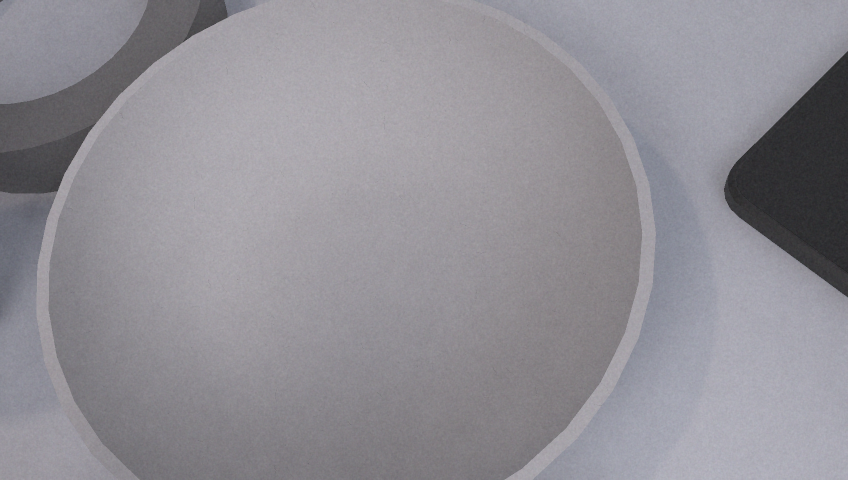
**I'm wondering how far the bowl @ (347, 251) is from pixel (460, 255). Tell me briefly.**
My estimate is 3.2 centimeters.

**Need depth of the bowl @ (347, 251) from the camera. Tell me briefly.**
24.3 centimeters.

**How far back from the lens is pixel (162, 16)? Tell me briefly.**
Approximately 26.2 centimeters.

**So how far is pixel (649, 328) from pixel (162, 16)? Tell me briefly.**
I get 16.8 centimeters.

